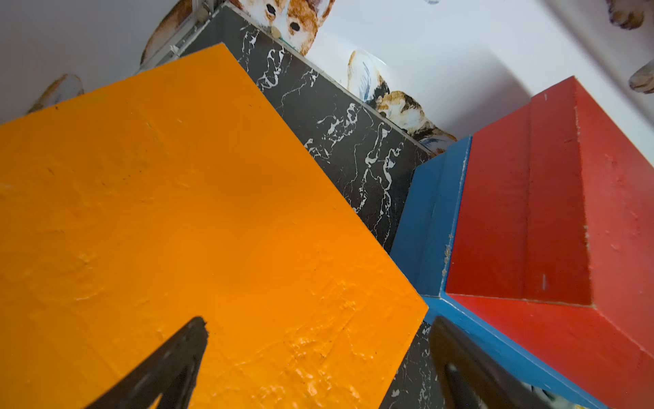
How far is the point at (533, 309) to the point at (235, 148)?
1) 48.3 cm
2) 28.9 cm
2) 28.9 cm
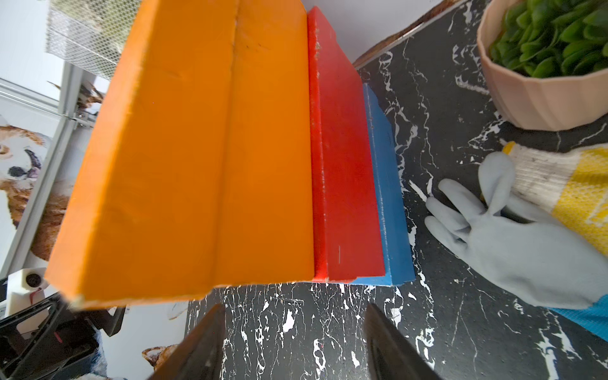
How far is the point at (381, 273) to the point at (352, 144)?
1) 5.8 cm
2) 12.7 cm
2) 12.7 cm
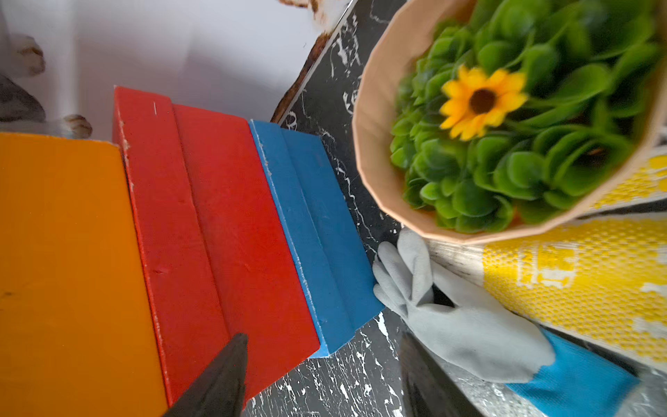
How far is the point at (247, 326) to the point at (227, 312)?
1.9 cm
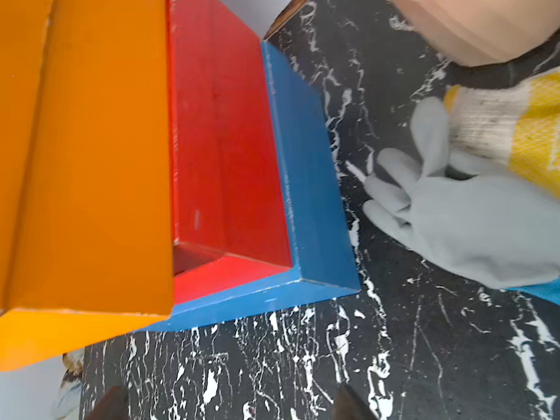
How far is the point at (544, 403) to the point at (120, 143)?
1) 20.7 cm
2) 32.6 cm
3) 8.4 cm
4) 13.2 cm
2) 32.6 cm
